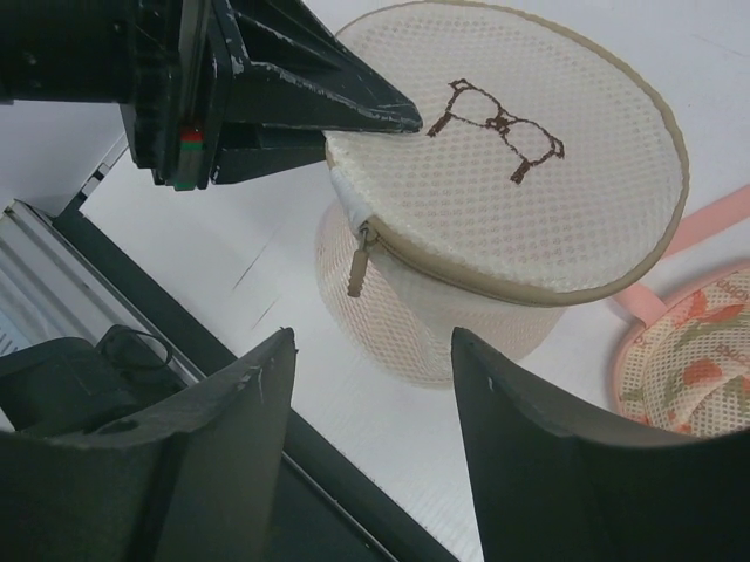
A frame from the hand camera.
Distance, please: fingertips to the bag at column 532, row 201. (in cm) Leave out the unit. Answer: 8.0
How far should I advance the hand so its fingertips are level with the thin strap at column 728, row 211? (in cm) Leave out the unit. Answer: 17.5
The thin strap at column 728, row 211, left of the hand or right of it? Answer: right
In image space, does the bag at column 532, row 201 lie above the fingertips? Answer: yes
